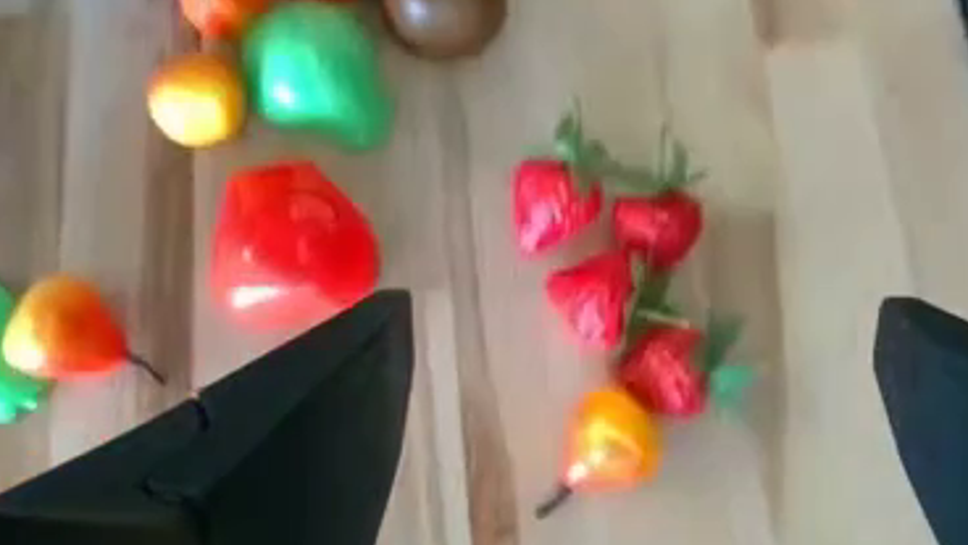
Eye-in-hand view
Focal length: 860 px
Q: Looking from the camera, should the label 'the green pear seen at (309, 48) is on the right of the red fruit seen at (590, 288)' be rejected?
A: Yes.
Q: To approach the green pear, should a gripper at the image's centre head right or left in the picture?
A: Left.
